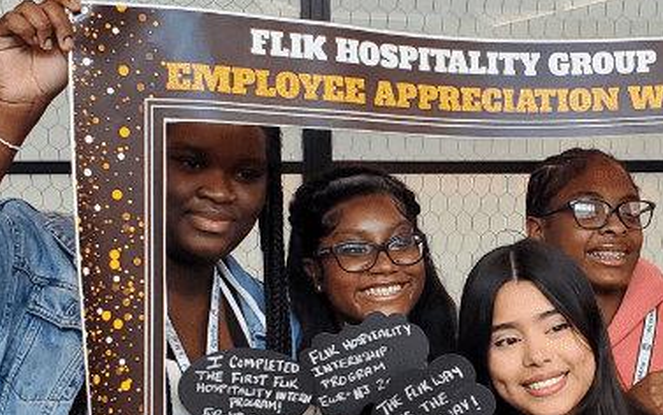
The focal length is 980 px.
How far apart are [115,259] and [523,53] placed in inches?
25.2

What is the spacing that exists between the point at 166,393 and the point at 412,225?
42cm

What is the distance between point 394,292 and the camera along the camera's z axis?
4.56 ft

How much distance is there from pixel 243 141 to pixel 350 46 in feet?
0.65

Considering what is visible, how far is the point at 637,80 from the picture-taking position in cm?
141

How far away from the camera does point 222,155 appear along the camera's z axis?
1343 millimetres

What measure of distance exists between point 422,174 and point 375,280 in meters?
0.23

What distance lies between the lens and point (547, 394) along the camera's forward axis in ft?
4.58

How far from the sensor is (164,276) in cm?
131

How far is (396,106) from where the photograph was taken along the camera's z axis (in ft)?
4.54

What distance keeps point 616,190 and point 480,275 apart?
25 centimetres

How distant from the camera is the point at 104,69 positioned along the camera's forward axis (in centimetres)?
128

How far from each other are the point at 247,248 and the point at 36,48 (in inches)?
15.1

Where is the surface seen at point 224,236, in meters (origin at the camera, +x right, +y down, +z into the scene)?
(-0.15, 0.04, 1.37)

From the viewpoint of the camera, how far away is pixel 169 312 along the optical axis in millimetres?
1343

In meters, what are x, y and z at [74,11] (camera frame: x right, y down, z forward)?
(-0.32, -0.24, 1.26)

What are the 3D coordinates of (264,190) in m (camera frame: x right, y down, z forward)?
(-0.09, -0.02, 1.39)

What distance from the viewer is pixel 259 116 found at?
52.8 inches
